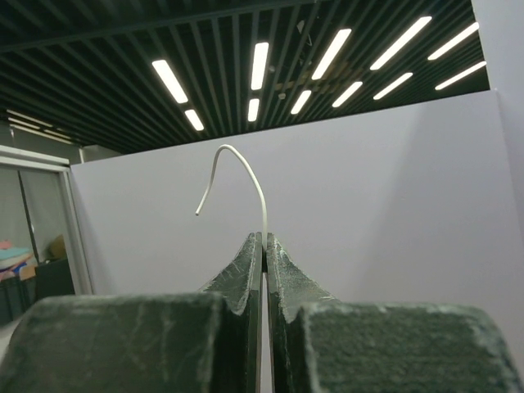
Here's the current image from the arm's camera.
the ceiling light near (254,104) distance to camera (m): 4.25
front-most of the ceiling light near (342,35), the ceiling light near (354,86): ceiling light near (342,35)
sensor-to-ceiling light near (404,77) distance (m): 4.11
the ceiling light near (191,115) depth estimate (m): 4.24
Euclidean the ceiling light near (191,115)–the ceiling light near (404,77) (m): 2.80
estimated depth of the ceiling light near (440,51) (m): 3.58
